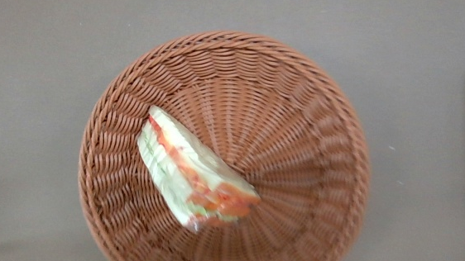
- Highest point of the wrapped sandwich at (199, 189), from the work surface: 0.130 metres
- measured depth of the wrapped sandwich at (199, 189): 0.255 metres
